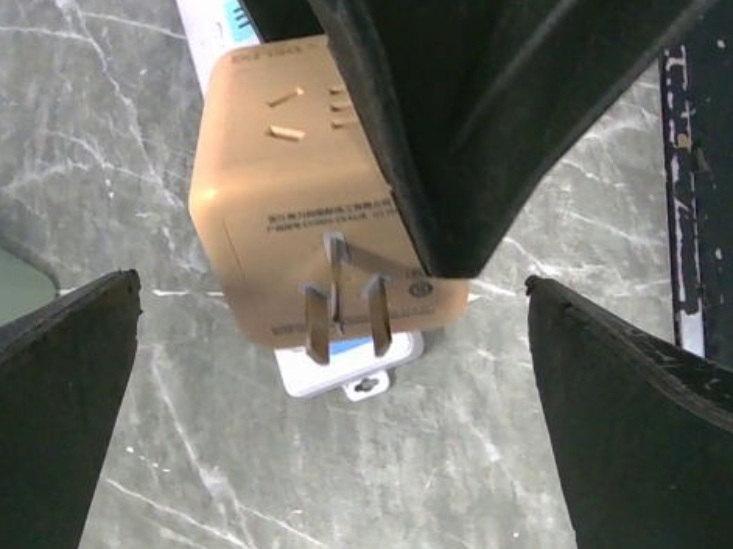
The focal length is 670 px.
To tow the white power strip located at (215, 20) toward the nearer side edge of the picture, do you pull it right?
No.

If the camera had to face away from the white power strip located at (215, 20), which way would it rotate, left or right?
Right.

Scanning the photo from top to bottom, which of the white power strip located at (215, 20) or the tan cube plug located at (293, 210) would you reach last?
The tan cube plug.

